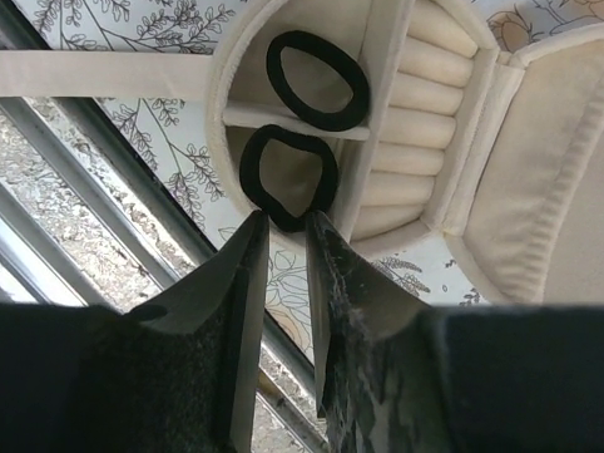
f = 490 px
### From the tips of the fingers, how far forward along the approach axis is the cream round jewelry box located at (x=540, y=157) (cm)?
2.2 cm

### Exercise: find the lateral displacement from the fingertips to the cream round jewelry box. Use cm.
right: 8.3 cm

